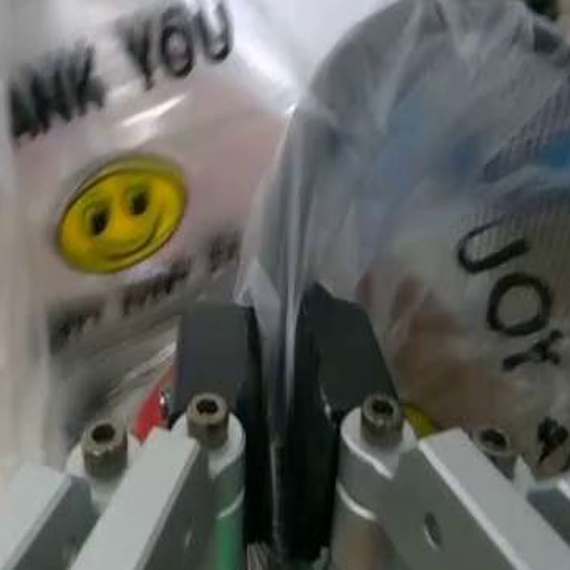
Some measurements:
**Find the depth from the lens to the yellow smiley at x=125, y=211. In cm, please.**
42.3

